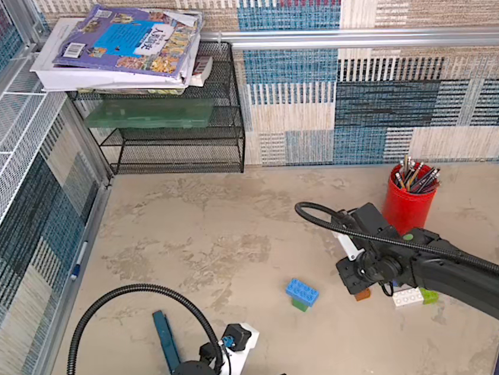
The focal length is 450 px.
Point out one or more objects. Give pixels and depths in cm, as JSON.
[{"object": "pens in cup", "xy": [416, 177], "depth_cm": 103.9}, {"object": "stack of books", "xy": [110, 50], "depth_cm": 80.6}, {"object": "black wire mesh shelf", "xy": [196, 127], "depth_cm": 96.1}, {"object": "green folder on shelf", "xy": [97, 113], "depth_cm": 100.4}]
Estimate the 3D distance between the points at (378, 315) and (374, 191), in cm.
36.2
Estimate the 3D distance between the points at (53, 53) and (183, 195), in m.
0.460
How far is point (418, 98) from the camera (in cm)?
112.0
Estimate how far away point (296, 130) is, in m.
1.188
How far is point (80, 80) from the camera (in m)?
0.805
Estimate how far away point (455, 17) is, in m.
0.950
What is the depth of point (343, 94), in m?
1.098
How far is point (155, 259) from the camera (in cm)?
105.5
